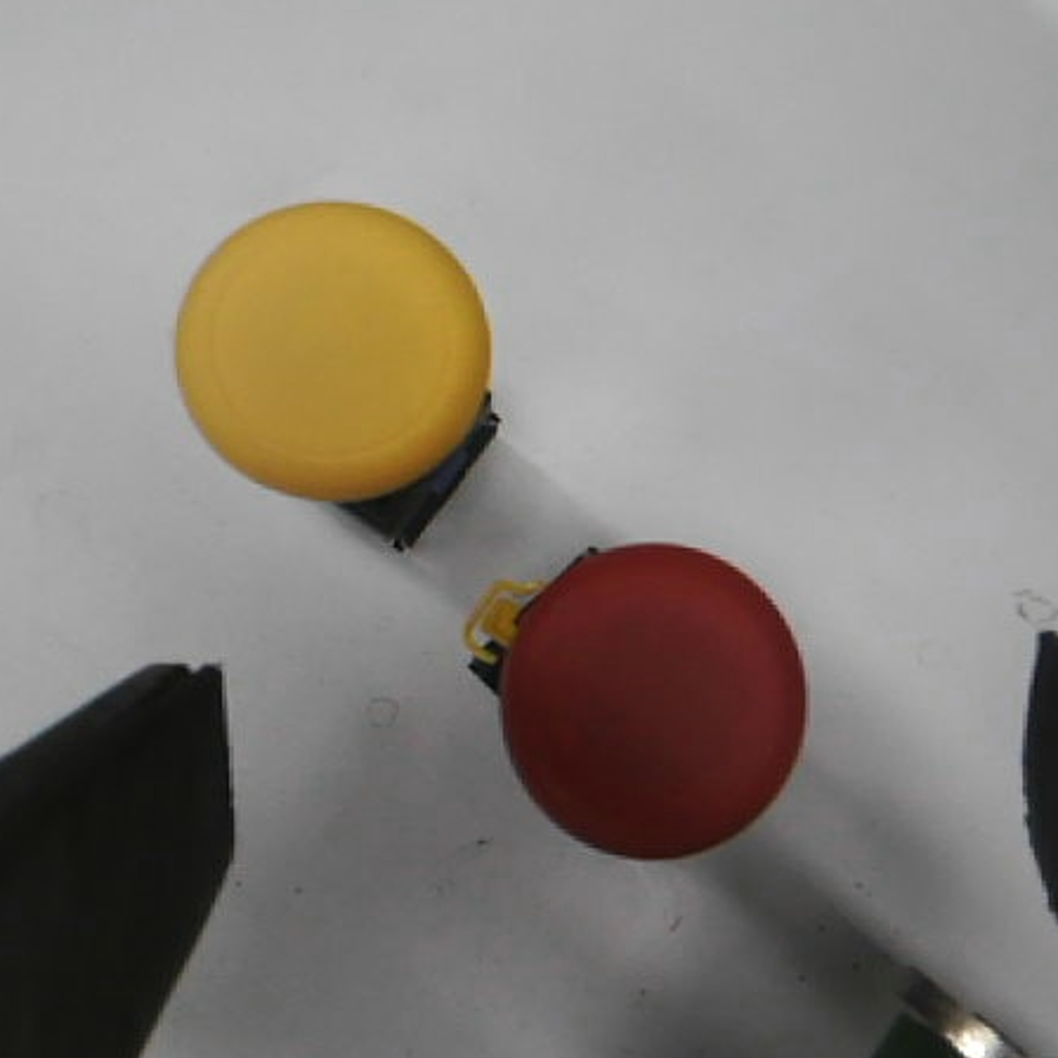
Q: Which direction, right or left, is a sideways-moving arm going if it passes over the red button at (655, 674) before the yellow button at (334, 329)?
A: left
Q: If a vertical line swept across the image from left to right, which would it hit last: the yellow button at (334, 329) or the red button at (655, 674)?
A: the red button
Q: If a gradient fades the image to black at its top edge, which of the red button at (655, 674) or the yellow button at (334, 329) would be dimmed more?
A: the yellow button
